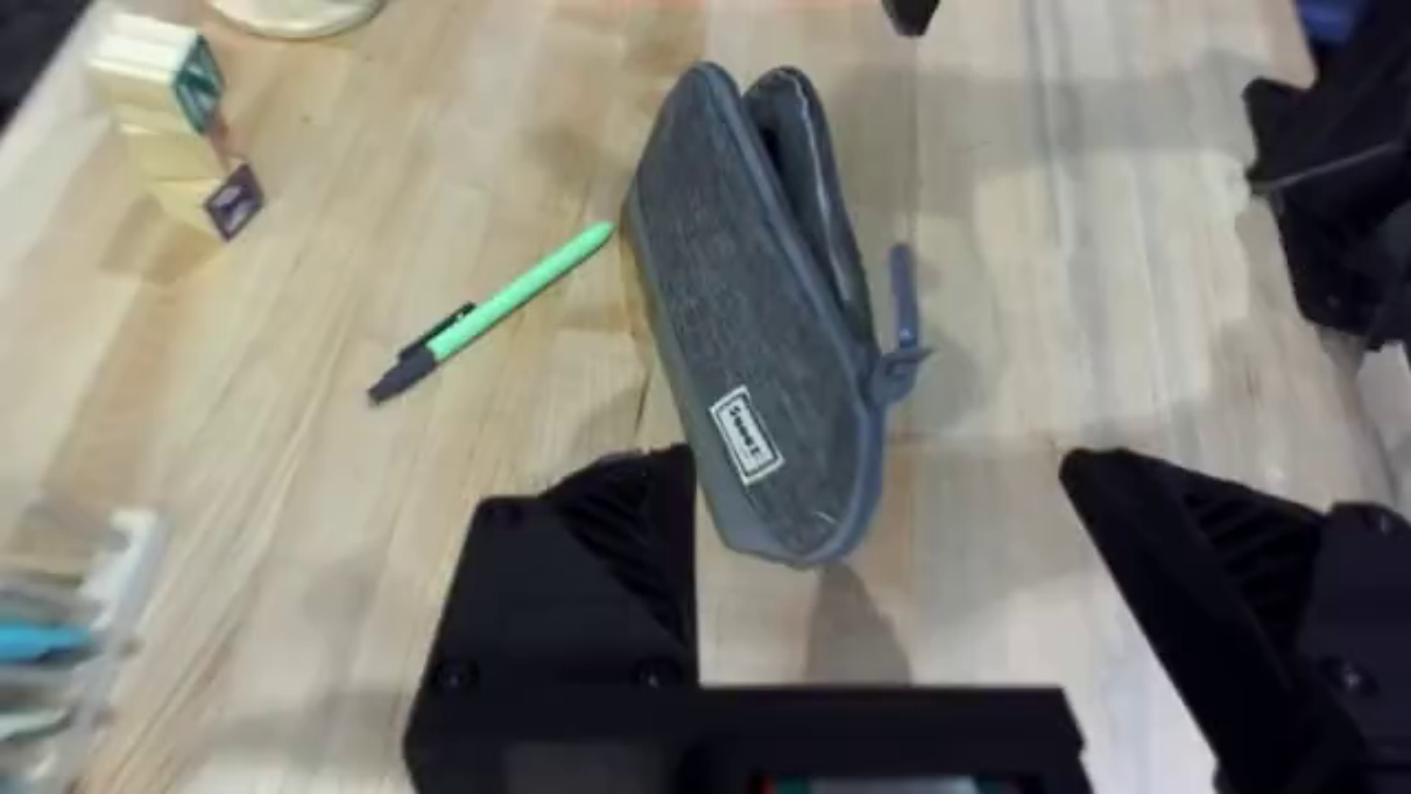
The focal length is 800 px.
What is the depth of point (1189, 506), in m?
0.183
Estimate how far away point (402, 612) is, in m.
0.322
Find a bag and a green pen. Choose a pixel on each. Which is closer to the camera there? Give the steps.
Bag: pixel (785, 382), depth: about 31.6 cm
Green pen: pixel (424, 356), depth: about 35.8 cm
Compare the depths: 31.6 < 35.8
Answer: bag
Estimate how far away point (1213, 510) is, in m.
0.180
